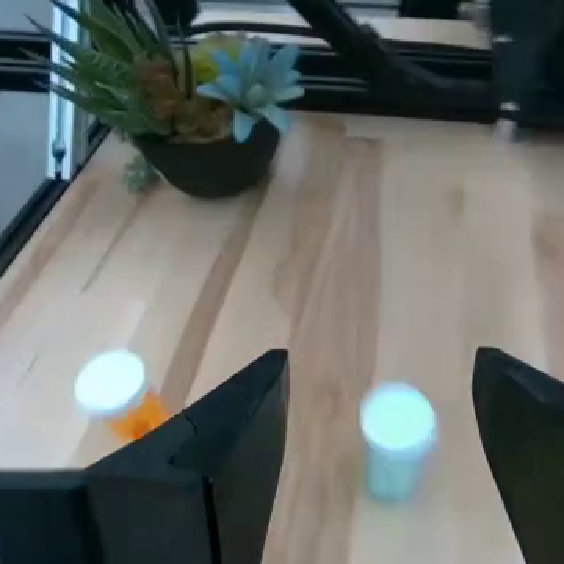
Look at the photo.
Q1. Is the green potted plant located at (x=188, y=99) left or right of the gripper, and by how much?
A1. left by 9.5 centimeters

Q2. What is the distance between the camera and the orange translucent bottle located at (x=115, y=397)?
A2. 18.7 centimeters

Q3. Along the line the hand is pointing, how far ahead of the fingertips does the green potted plant located at (x=188, y=99) lie?
A3. 20.8 centimeters

Q4. Sideways, where's the orange translucent bottle located at (x=115, y=397) compared to the fingertips?
A4. left by 9.3 centimeters

